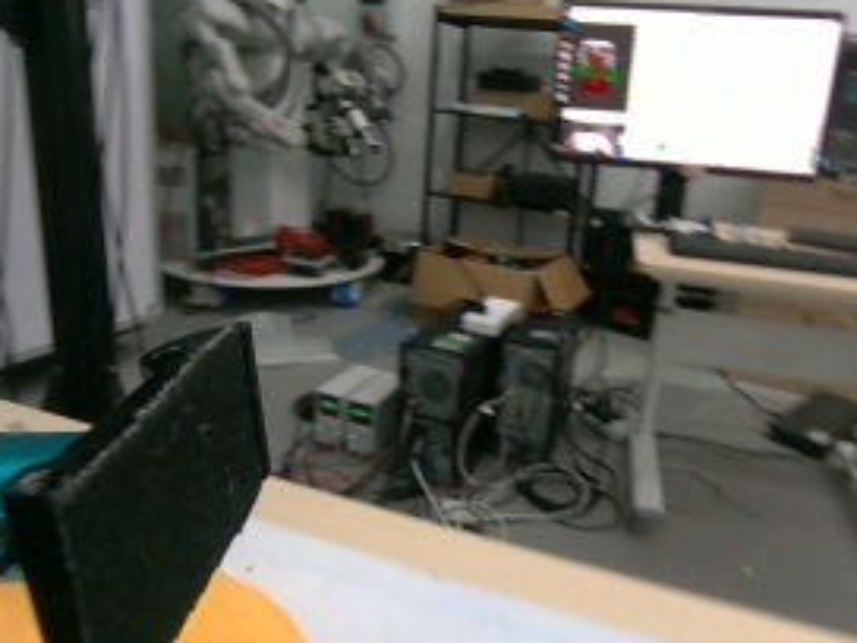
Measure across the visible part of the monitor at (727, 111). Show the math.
Physical size ≈ 61.8 cm
Edge pixels: (557, 103), (824, 116)
Apparent size = √((824 − 557)² + (116 − 103)²) = 267 px
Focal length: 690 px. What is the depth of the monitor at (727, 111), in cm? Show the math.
Depth = focal length × physical size / apparent size = 690 × 61.8 / 267 = 159.7 cm
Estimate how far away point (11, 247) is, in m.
1.847
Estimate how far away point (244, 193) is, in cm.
300.5
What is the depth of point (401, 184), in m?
3.597
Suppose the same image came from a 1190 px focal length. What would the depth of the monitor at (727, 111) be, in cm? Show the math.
Depth = focal length × physical size / apparent size = 1190 × 61.8 / 267 = 275.4 cm
